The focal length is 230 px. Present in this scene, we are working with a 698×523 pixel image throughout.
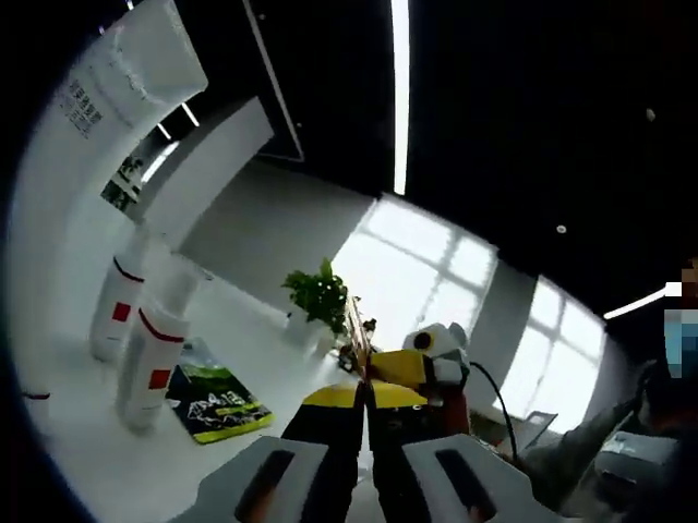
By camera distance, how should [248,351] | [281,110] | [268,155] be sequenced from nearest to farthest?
[248,351] → [281,110] → [268,155]

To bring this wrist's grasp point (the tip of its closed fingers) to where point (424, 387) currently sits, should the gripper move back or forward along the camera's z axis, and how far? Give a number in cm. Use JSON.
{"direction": "forward", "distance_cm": 3.7}

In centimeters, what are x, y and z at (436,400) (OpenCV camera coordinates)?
(6.6, 10.7, 17.1)

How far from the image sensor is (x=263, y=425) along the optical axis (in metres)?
0.188

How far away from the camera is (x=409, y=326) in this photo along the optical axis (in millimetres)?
2357

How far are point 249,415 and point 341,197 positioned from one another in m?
2.982

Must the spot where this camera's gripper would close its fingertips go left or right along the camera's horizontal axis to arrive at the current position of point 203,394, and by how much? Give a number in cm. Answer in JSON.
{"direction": "left", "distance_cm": 15.0}

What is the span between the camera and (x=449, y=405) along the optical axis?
0.643 feet

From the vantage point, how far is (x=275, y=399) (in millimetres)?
275

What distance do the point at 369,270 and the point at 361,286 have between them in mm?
197

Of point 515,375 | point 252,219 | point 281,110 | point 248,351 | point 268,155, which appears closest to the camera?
point 248,351

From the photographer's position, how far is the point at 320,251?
268.0cm

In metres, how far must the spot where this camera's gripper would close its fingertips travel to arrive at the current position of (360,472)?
0.183

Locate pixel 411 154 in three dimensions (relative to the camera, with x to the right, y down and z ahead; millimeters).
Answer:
(564, -1340, 2257)

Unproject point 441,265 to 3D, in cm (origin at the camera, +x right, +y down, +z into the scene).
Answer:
(92.8, -12.1, 255.3)

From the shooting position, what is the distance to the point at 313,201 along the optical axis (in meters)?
2.942

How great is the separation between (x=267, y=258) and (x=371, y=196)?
153.9 cm

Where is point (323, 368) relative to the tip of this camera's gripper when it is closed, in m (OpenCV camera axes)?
(-0.113, 0.238, 0.549)

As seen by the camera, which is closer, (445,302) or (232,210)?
(445,302)

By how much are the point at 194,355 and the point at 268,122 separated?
10.554 feet

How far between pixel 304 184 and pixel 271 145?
1.100 meters

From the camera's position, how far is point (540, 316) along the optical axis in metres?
2.155

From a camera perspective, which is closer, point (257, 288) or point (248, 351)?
point (248, 351)

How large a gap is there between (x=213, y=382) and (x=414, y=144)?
254.0 centimetres

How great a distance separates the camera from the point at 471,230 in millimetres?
2660

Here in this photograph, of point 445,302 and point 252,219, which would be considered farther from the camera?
point 252,219

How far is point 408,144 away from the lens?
1836mm
